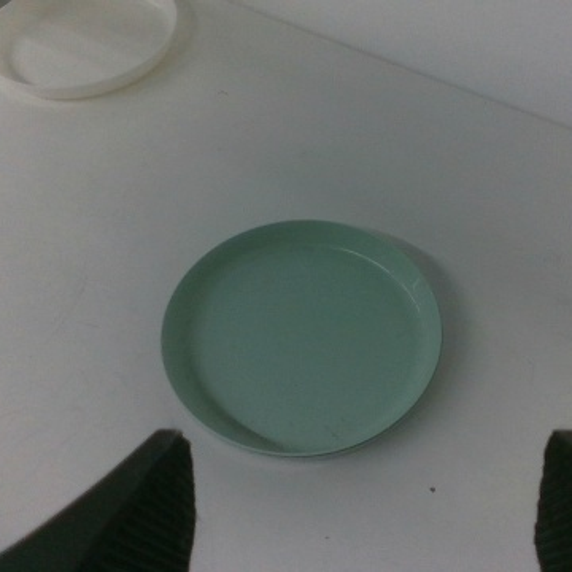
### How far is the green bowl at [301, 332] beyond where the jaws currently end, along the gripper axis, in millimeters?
approximately 349 mm

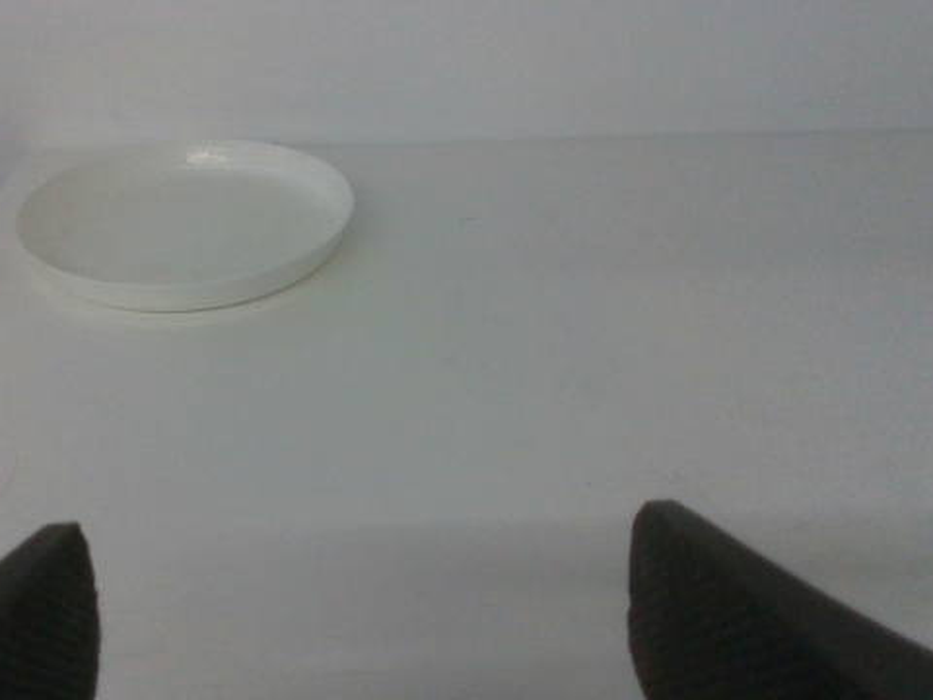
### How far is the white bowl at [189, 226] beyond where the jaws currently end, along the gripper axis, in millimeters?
approximately 409 mm

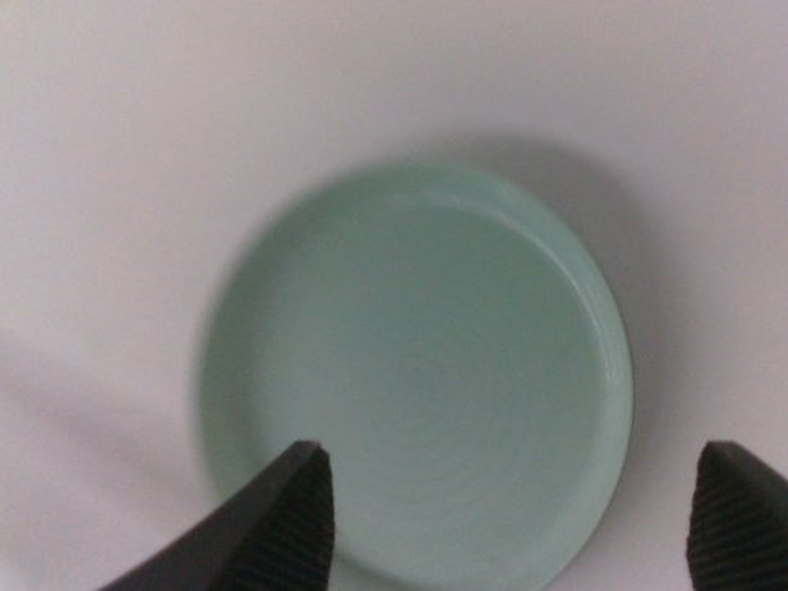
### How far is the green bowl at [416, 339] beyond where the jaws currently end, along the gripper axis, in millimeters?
approximately 182 mm

